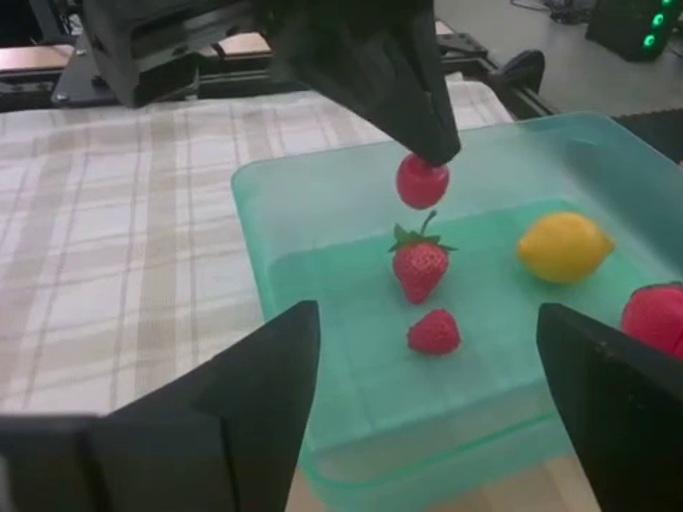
| sensor-to-point at (131, 57) distance | 14.0 centimeters. |
| sensor-to-point at (81, 377) distance | 24.4 centimeters. |
| sensor-to-point at (60, 367) distance | 24.8 centimeters. |
| sensor-to-point at (658, 114) distance | 223.2 centimeters. |
| sensor-to-point at (30, 80) distance | 46.1 centimeters. |
